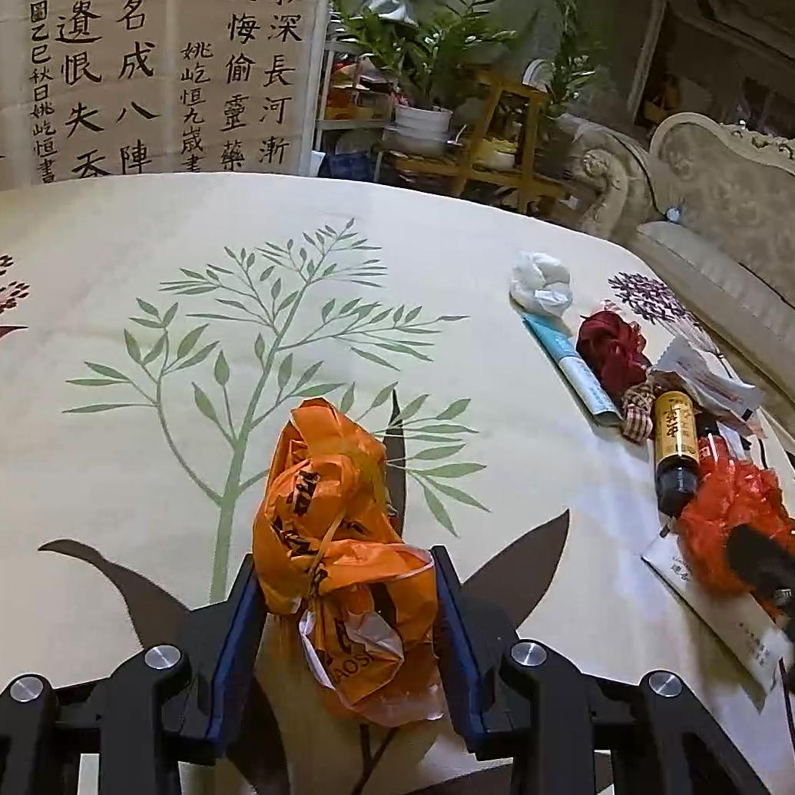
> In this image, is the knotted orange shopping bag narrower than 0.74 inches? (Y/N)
N
